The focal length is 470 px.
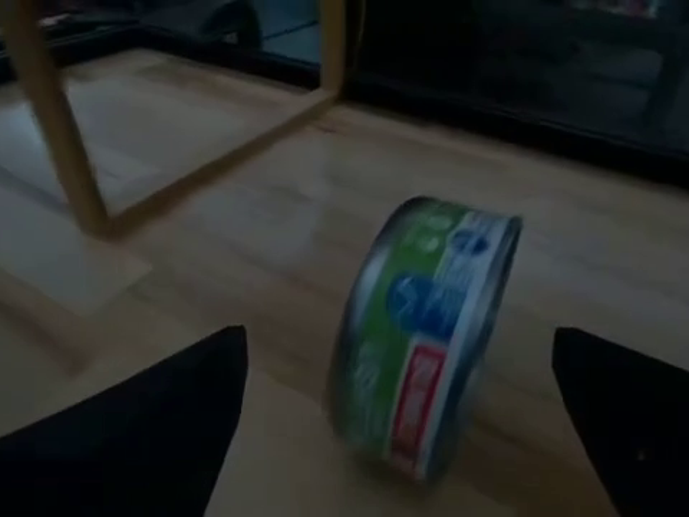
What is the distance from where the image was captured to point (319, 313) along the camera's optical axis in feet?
0.713

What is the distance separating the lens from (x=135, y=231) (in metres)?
0.265

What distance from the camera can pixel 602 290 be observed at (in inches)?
9.13

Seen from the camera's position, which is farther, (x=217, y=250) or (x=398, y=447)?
(x=217, y=250)

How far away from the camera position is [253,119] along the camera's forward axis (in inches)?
15.13

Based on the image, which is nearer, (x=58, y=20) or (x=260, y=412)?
(x=260, y=412)

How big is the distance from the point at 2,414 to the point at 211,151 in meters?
0.207

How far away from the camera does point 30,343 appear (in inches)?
7.92

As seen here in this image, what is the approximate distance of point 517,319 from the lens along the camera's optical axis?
215mm

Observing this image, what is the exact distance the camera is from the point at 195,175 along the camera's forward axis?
12.06 inches

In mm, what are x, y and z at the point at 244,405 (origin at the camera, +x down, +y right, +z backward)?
(56, -38, -179)

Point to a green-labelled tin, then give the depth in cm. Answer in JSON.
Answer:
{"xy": [419, 333], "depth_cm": 11.5}

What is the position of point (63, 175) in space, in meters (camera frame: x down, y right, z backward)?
(-0.042, -0.144, -0.241)

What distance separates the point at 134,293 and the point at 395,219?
0.493ft

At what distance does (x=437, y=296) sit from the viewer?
116 mm

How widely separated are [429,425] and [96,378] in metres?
0.140

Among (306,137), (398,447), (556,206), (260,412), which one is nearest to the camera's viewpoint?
(398,447)

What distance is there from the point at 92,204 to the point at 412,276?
201 millimetres
